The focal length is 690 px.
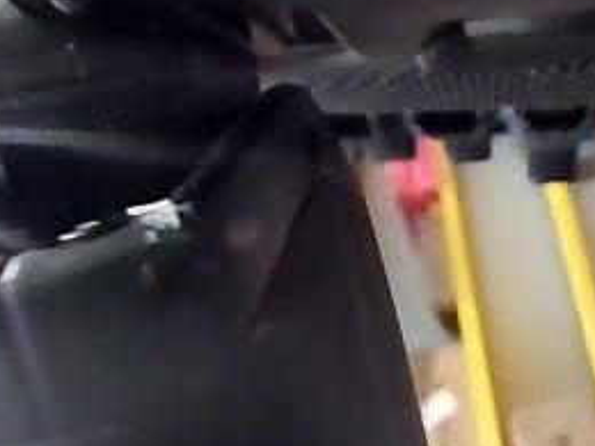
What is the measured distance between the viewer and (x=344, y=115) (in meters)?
0.096

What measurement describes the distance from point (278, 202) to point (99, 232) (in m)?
0.016

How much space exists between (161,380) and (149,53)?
29 millimetres

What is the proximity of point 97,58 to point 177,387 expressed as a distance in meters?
0.030

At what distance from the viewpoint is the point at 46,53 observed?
6.7 centimetres

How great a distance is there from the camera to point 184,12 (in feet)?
0.210

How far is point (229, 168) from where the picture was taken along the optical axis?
6.5 cm

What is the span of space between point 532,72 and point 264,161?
32 mm

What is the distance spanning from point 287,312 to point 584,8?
4.0cm

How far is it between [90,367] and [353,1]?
0.037 metres

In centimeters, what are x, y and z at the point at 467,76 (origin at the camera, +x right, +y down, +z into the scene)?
(1.9, -1.7, 7.7)

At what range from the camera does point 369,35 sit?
2.60 inches

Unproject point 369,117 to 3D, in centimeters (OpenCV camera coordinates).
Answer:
(1.0, -1.5, 9.8)

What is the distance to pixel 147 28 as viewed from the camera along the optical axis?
0.065m

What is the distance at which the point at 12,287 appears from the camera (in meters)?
0.061

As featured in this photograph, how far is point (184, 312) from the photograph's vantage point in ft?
0.203

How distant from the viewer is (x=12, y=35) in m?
0.068

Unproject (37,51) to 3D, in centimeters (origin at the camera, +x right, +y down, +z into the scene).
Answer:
(-2.2, -1.5, 6.7)
